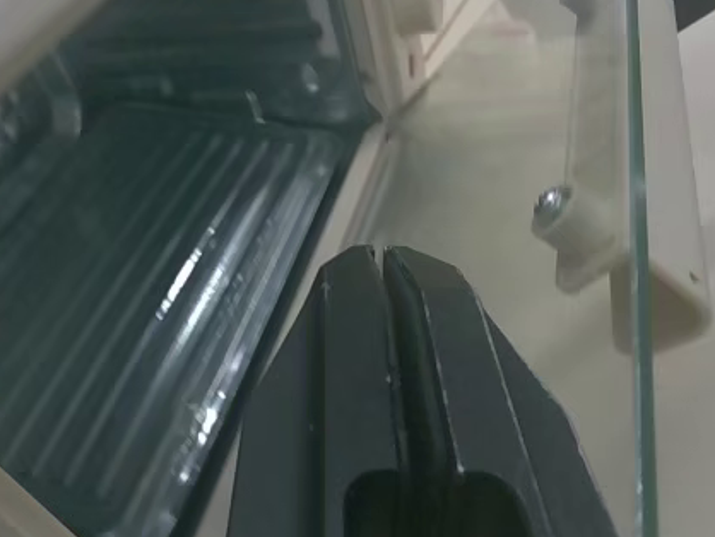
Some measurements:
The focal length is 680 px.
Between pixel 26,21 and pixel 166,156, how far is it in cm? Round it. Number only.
23

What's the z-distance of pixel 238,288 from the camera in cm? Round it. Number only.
27

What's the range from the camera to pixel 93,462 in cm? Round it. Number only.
22

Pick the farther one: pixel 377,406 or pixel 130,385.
pixel 130,385

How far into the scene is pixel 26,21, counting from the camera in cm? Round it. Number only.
12

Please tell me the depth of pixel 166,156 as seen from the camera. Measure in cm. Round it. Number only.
34

